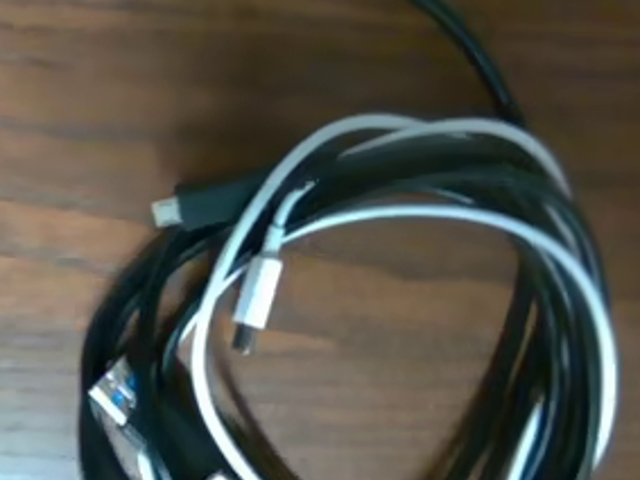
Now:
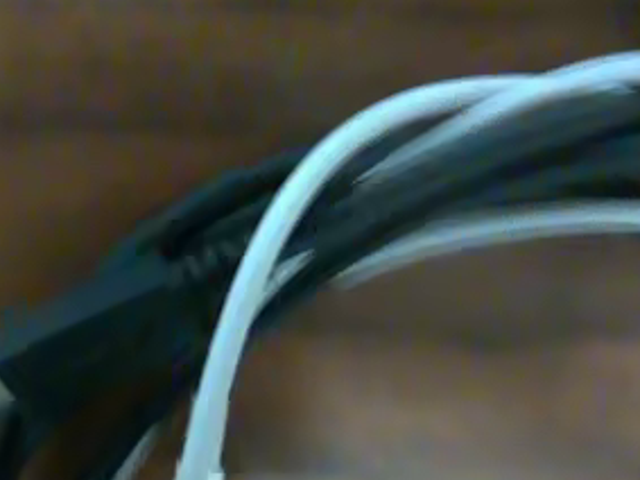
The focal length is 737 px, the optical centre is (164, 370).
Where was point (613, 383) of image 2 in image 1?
[471, 304]
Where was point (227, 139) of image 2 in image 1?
[281, 153]
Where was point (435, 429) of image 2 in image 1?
[374, 317]
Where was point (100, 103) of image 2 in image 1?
[221, 129]
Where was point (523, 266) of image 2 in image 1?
[425, 235]
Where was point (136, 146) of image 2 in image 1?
[236, 151]
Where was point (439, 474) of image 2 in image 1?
[375, 343]
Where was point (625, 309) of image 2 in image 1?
[477, 264]
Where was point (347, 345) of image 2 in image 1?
[331, 265]
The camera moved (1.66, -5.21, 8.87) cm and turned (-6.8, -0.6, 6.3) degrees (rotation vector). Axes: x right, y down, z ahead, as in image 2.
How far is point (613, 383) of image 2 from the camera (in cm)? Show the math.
In image 1: (471, 304)
Lens distortion: small
Corrected for the turn = (471, 304) rotated by (6.8, 0.6, -6.3) degrees = (472, 179)
Disparity in y = 179 - 383 = -204 px
Pixels from centre = 179 - 370 = -191 px
Depth = (focal length * move down - pixels from centre * move ahead) / disparity = (737 * (-5.21) - (-191) * 8.87) / (-204) = (-3839.77 - (-1694.17)) / (-204) = -2145.6 / (-204) = 10.5 cm
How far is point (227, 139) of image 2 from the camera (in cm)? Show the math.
In image 1: (281, 153)
Lens distortion: small
Corrected for the turn = (281, 153) rotated by (6.8, 0.6, -6.3) degrees = (264, 41)
Disparity in y = 41 - 139 = -98 px
Pixels from centre = 41 - 370 = -329 px
Depth = (focal length * move down - pixels from centre * move ahead) / disparity = (737 * (-5.21) - (-329) * 8.87) / (-98) = (-3839.77 - (-2918.23)) / (-98) = -921.54 / (-98) = 9.4 cm
